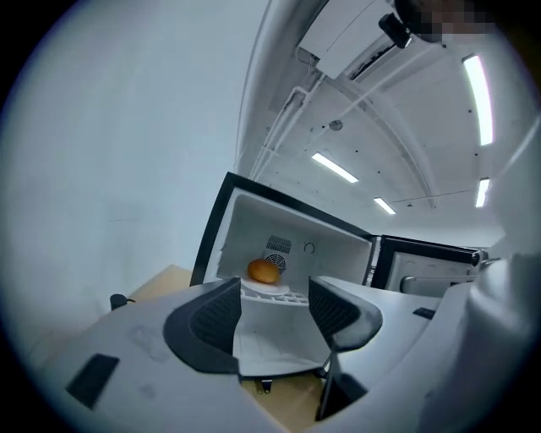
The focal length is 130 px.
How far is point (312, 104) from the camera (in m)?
1.702
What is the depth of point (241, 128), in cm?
122.9
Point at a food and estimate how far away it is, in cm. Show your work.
Pixel: (262, 271)
Endpoints: (248, 264), (278, 279)
Apparent size = √((278 − 248)² + (279 − 264)²) = 34 px
Physical size ≈ 9.0 cm
Depth = focal length × physical size / apparent size = 130 × 9.0 / 34 = 34.4 cm
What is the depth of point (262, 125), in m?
2.273
